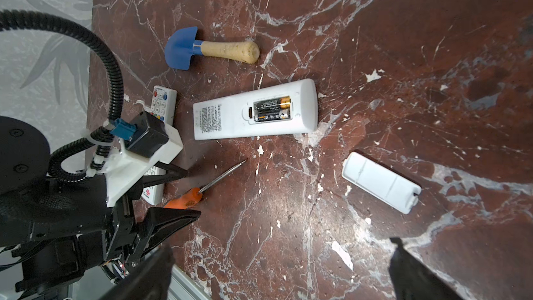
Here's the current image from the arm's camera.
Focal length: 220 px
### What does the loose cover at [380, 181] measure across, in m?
Approximately 0.026 meters

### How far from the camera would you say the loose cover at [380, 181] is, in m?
Approximately 0.189 meters

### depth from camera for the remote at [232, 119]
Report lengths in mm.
Approximately 261 millimeters

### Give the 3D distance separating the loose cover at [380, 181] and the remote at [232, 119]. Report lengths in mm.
Approximately 170 millimeters

